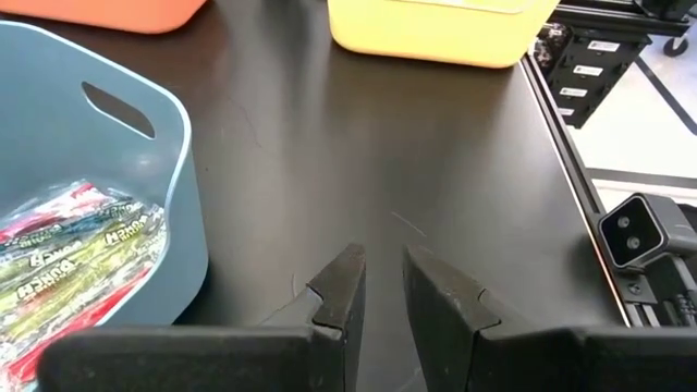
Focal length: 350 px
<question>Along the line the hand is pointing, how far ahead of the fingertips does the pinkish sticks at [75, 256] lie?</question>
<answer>Looks like 10.5 cm.</answer>
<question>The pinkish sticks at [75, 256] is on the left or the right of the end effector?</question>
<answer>That's left.</answer>
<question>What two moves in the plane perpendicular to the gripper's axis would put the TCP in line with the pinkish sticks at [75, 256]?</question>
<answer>The gripper should go 19.1 cm to the left and 5.7 cm down.</answer>
